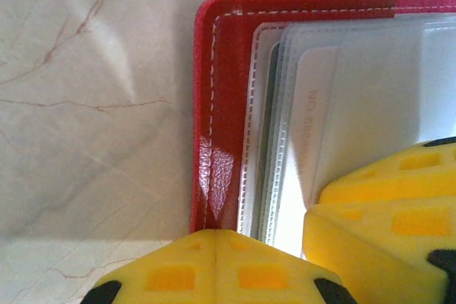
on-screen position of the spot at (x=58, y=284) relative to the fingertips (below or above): below
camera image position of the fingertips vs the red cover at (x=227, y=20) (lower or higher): lower
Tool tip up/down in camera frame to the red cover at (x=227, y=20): up
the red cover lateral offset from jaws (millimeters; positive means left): -2
